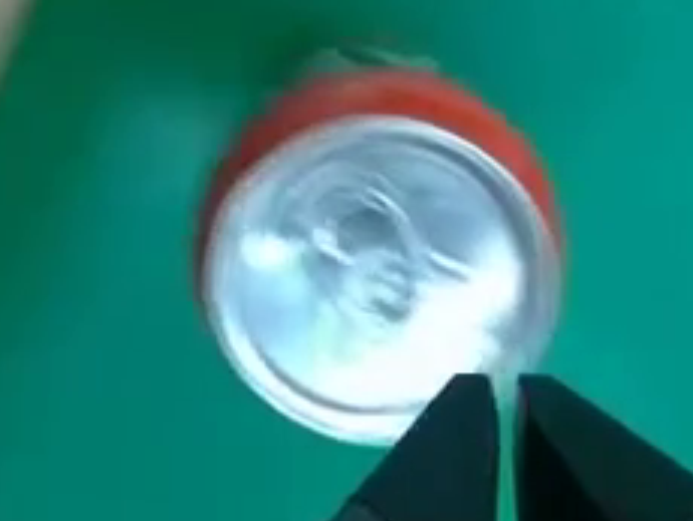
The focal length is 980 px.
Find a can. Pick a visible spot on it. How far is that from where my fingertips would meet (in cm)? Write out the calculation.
Where the fingertips would meet: at (521, 422), depth ≈ 10.9 cm
Can: at (372, 287), depth ≈ 16.2 cm
Forward = object depth - fingertip depth = 16.2 - 10.9 = 5.3 cm
Right of the fingertips ≈ -2.0 cm
Down from the fingertips ≈ -1.3 cm
Straight-line distance = √(forward² + right² + down²) = √(5.3² + (-2.0)² + (-1.3)²) = 5.8 cm
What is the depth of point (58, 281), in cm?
28.2
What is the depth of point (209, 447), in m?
0.301
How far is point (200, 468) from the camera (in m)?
0.304
